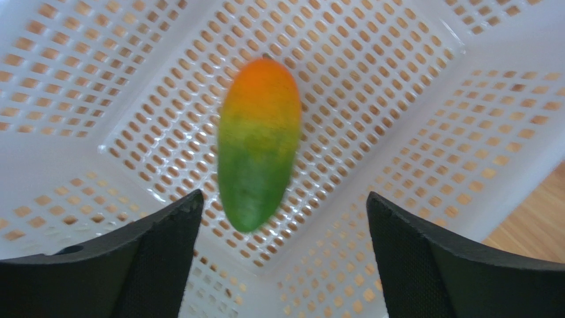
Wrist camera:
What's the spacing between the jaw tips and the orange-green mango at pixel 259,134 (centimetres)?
Approximately 5.0 cm
